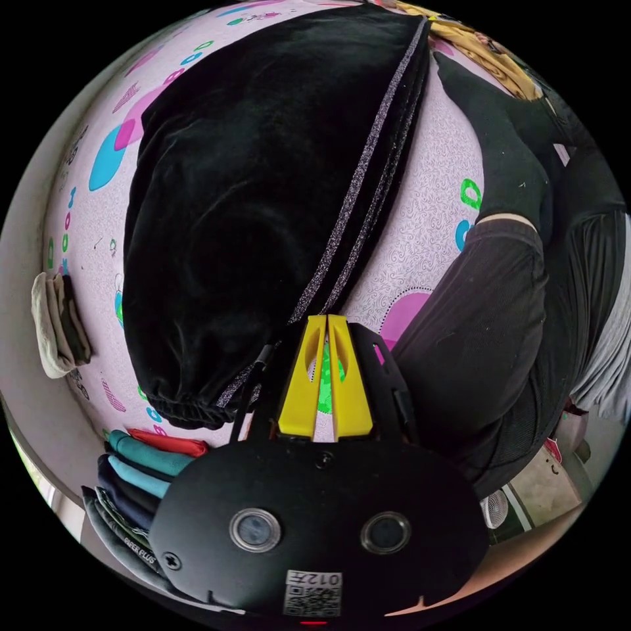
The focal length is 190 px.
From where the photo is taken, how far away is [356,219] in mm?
159

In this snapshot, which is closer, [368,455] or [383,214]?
[368,455]

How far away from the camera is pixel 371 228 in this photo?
0.168m

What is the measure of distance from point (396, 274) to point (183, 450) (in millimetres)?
495

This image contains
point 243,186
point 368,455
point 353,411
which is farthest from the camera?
point 243,186

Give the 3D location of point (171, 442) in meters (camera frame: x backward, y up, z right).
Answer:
(-0.275, -0.271, -0.327)

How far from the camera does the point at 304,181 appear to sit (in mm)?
140

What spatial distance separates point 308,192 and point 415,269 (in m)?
0.138

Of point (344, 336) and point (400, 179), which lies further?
point (400, 179)

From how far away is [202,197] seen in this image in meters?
0.138

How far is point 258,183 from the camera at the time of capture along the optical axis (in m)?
0.136

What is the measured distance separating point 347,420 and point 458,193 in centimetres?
26.9

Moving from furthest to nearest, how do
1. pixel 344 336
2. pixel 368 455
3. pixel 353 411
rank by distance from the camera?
pixel 344 336 > pixel 353 411 > pixel 368 455

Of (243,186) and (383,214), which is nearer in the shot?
(243,186)

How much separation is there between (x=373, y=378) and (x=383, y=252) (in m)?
0.148

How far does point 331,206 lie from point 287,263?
6.8cm

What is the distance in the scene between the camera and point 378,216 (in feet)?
0.541

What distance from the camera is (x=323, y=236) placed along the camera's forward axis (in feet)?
0.531

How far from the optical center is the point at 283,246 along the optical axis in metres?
0.161

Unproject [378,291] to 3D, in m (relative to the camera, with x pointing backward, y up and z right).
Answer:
(-0.194, 0.031, 0.065)

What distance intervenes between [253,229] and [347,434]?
169mm

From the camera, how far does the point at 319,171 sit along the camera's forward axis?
0.137m

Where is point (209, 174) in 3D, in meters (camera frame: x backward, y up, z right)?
(-0.131, 0.144, -0.109)
